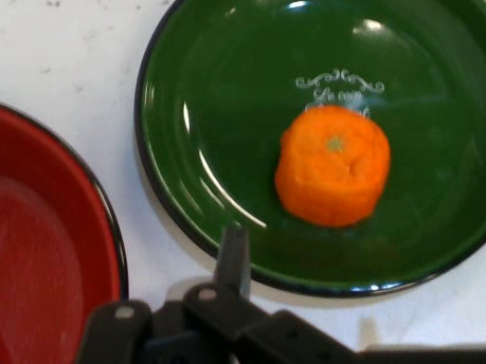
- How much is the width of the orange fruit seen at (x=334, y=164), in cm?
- Just about 5.7cm.
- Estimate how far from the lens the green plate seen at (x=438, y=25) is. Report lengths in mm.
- The green plate seen at (x=438, y=25) sits about 401mm away.
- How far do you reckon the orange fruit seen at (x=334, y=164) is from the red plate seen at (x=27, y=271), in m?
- 0.177m
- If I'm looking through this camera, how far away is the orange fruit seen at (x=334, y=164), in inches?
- It's 12.8in away.
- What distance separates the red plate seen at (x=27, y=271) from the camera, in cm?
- I'd say 35.1cm.
